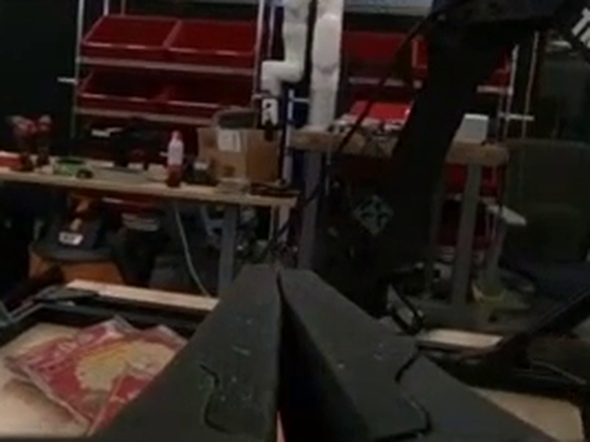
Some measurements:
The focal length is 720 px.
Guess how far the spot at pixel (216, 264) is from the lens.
~350 cm
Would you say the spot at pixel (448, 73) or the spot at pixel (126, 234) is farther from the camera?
The spot at pixel (126, 234)
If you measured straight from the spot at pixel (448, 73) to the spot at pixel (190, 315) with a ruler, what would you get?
~41 cm
